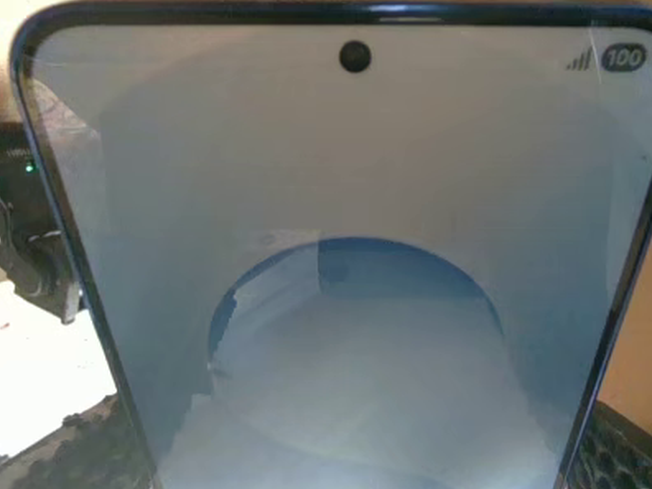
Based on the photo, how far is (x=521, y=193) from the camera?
6.4 centimetres

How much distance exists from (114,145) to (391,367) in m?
0.047

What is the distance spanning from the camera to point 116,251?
71 mm

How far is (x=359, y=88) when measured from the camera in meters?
0.059

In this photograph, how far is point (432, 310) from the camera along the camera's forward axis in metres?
0.072

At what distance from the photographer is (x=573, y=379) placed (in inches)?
3.06

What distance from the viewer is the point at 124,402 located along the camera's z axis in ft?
0.280

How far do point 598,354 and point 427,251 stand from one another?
32 millimetres

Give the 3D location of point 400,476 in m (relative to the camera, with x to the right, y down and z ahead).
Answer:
(0.013, 0.039, 0.089)

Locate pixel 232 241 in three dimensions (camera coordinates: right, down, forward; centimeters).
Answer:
(-1.2, 0.0, 6.9)

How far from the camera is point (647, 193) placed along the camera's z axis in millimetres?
62

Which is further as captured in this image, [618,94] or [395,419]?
[395,419]

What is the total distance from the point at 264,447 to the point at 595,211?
0.061m

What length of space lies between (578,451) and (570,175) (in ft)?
0.173

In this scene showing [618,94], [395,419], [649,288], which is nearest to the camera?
[618,94]

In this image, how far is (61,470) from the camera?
0.073 meters

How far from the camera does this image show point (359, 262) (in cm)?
7.0

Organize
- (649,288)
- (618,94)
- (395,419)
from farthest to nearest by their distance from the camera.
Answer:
(649,288)
(395,419)
(618,94)

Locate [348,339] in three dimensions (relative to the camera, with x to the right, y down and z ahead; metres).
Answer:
(0.003, 0.013, 0.076)

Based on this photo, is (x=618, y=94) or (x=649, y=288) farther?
(x=649, y=288)

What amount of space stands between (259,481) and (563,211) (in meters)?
0.066

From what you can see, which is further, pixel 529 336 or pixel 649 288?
pixel 649 288
